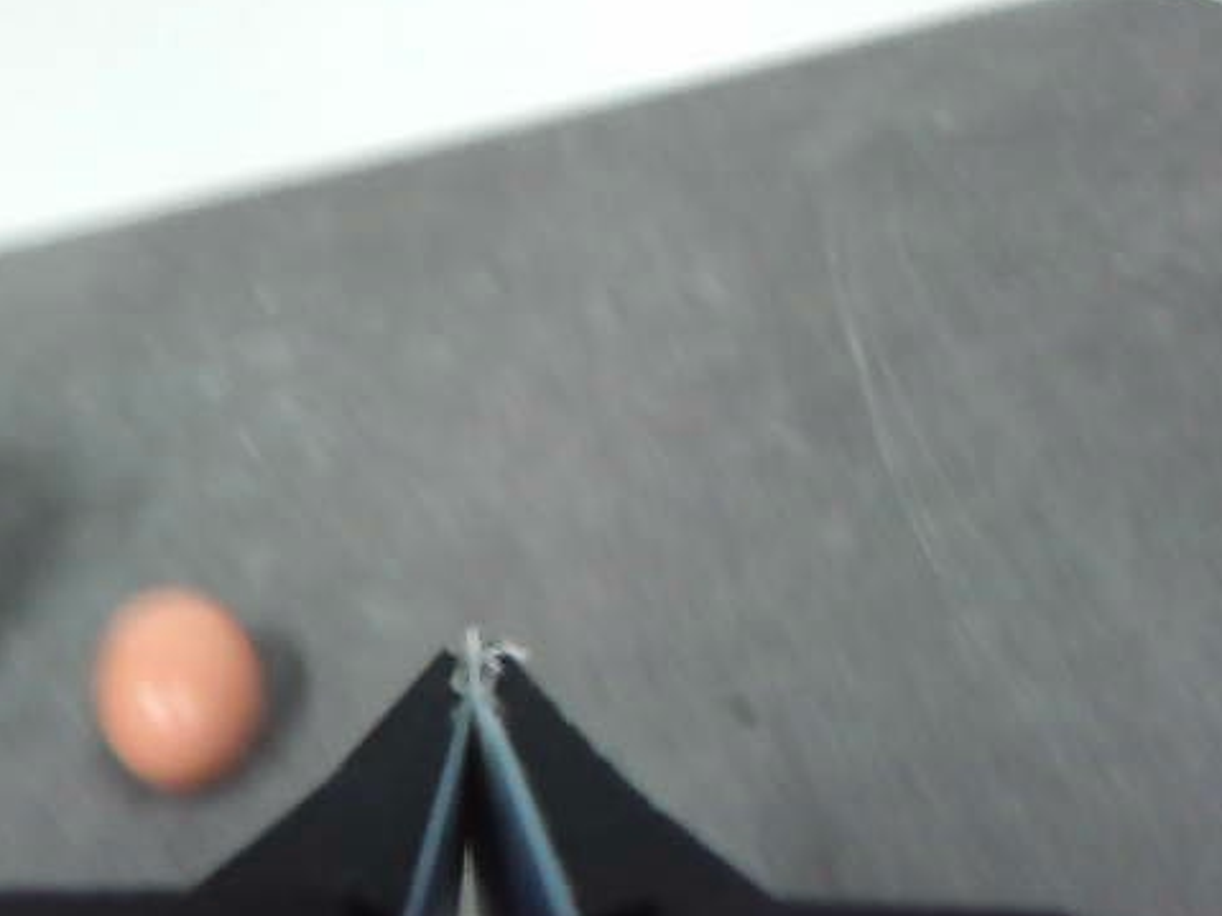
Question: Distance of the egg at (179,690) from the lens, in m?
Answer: 0.303 metres.

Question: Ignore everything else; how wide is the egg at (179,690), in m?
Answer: 0.049 metres.

